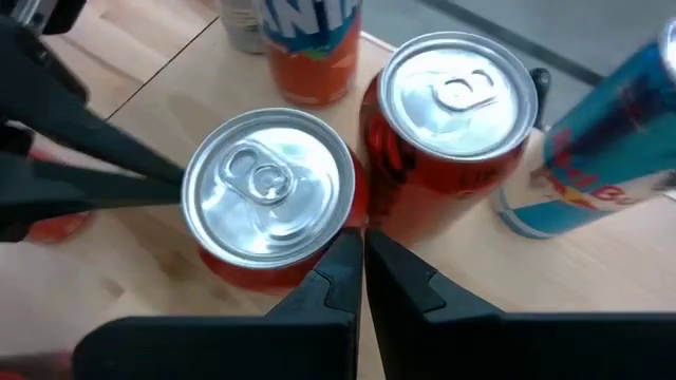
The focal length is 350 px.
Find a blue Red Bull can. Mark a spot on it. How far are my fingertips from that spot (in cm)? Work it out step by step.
Where the fingertips would meet: at (369, 246), depth ≈ 10.9 cm
Blue Red Bull can: at (607, 158), depth ≈ 13.8 cm
Forward = object depth - fingertip depth = 13.8 - 10.9 = 2.9 cm
Right of the fingertips ≈ 10.0 cm
Down from the fingertips ≈ -3.0 cm
Distance = √(forward² + right² + down²) = √(2.9² + 10.0² + (-3.0)²) = 10.8 cm
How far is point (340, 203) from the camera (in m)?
0.11
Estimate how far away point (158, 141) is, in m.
0.25
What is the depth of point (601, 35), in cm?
142.5
